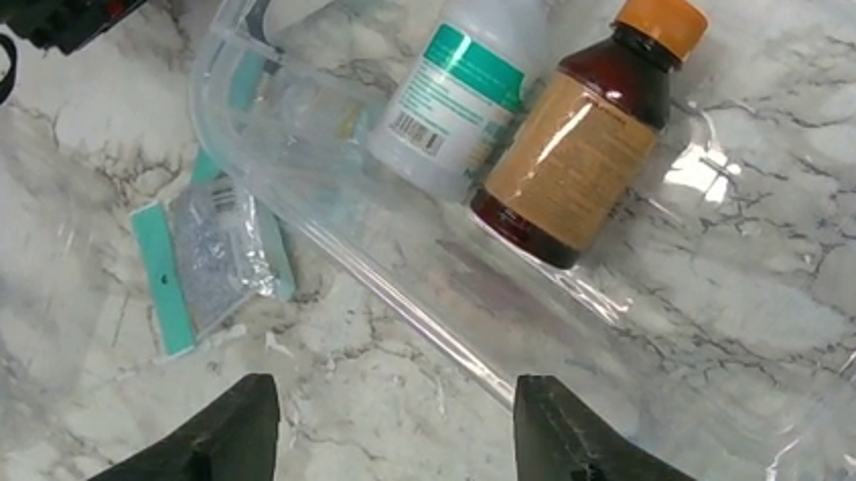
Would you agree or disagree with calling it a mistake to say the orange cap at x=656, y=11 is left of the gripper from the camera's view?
agree
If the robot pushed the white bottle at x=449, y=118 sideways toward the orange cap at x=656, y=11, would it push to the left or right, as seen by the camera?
right
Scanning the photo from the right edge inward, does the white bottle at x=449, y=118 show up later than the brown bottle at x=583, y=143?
yes
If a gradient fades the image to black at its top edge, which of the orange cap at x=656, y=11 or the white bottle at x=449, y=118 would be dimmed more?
the orange cap
